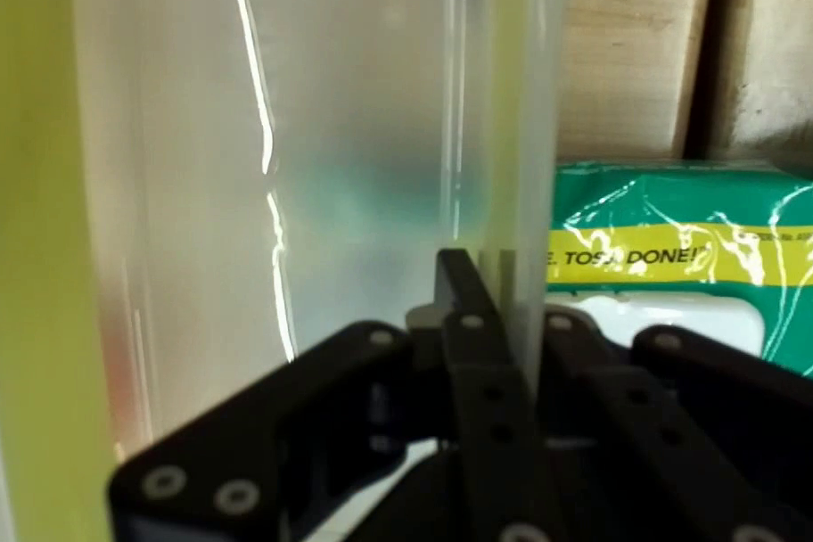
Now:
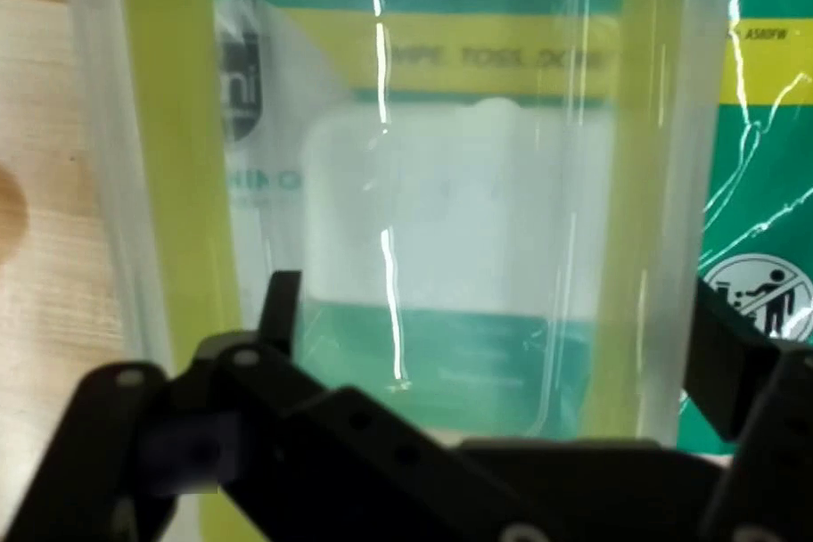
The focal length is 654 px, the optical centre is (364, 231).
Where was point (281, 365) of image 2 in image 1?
on the gripper
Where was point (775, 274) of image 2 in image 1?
out of view
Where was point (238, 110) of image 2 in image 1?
moved
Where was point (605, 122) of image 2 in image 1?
[679, 300]
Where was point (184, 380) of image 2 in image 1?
on the gripper
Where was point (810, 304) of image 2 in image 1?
out of view
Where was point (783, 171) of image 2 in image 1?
out of view
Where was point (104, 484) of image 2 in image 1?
on the gripper
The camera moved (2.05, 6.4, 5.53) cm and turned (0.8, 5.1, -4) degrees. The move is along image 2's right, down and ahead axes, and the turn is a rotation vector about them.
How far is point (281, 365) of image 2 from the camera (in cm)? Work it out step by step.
Match in image 1: it moves with the camera, so can't triangulate
Depth ~ 11.4 cm
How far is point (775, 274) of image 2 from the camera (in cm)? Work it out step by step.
Match in image 1: out of view, so can't triangulate
Depth ~ 18.4 cm
